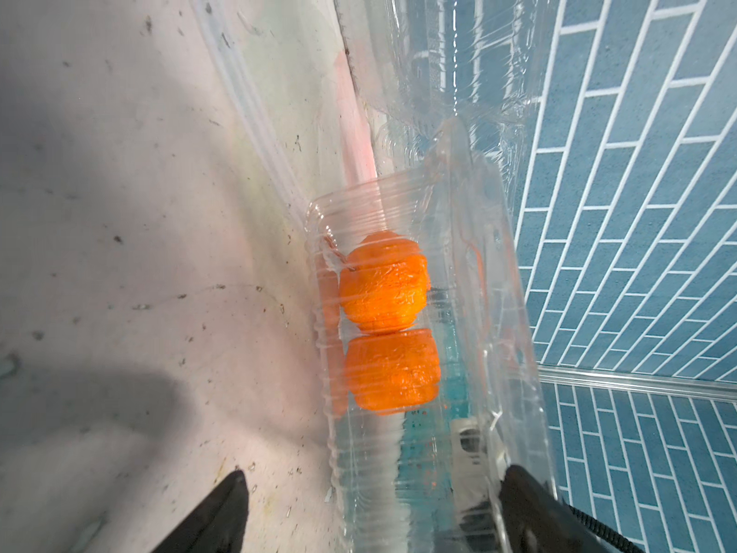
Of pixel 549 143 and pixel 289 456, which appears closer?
pixel 289 456

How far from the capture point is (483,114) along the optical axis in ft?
1.372

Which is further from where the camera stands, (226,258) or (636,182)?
(636,182)

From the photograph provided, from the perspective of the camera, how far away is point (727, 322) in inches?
22.65

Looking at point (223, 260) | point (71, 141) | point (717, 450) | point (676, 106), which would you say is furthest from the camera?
point (717, 450)

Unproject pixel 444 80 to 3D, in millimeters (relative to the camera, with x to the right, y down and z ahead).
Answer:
(93, -224, 390)

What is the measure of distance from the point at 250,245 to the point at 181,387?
57 millimetres

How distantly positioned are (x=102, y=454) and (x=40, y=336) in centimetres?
3.3

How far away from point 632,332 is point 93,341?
0.871 metres

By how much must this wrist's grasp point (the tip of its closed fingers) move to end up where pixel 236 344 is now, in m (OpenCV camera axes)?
(-0.056, -0.029, 0.035)

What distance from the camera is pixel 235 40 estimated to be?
0.124m

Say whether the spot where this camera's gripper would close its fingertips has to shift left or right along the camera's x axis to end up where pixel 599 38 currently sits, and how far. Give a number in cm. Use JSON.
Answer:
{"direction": "right", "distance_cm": 24.8}

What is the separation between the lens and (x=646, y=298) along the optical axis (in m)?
0.579

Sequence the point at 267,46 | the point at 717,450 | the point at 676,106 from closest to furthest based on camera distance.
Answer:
1. the point at 267,46
2. the point at 676,106
3. the point at 717,450

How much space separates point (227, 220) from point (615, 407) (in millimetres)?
976

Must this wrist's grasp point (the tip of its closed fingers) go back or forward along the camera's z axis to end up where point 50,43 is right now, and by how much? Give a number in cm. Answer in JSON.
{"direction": "back", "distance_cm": 2.0}

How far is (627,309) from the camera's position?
61.1 centimetres

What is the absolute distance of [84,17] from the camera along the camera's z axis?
0.256 ft

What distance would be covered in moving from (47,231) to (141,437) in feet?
0.186

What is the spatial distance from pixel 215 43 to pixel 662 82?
474 millimetres

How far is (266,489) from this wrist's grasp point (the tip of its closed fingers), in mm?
87

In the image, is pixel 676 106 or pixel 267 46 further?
pixel 676 106

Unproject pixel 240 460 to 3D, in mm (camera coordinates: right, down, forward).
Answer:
(-55, 74, 130)

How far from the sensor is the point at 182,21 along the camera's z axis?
0.336 ft

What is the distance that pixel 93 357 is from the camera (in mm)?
79

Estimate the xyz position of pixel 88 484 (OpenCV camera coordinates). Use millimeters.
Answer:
(-70, 49, 77)

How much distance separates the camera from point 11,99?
0.217ft
